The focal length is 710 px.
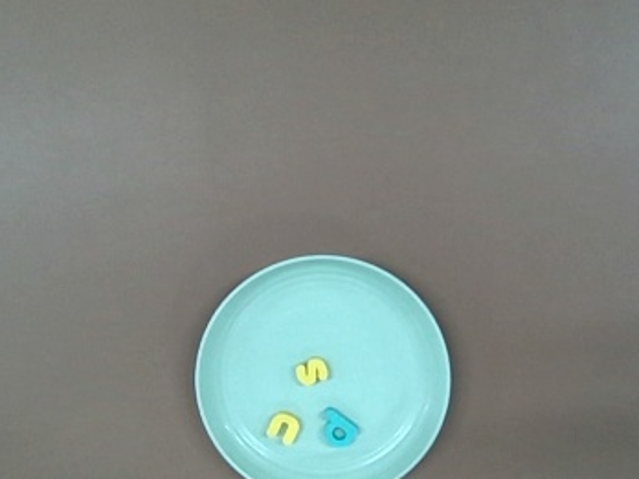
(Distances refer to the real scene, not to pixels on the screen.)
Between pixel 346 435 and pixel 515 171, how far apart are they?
24.7 cm

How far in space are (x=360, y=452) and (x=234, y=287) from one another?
0.552 ft

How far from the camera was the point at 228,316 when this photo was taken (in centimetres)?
55.2

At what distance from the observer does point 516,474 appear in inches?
22.24

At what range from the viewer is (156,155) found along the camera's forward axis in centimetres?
56.6

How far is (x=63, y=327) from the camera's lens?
0.574 metres

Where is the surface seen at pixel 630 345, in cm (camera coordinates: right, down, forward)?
(24.8, 8.5, 55.9)

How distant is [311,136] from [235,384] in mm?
204

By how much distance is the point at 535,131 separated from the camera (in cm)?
55.6

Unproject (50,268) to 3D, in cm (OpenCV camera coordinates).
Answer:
(-21.7, 2.5, 57.3)

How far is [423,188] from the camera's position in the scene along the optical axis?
0.560 meters

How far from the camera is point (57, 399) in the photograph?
577 millimetres

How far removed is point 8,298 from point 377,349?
302mm

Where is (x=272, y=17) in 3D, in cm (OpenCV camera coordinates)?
(-3.6, -16.7, 55.9)

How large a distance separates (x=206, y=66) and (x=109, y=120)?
0.285 feet

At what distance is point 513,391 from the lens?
1.846 feet

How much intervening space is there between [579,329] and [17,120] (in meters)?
0.474

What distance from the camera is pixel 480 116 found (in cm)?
55.7
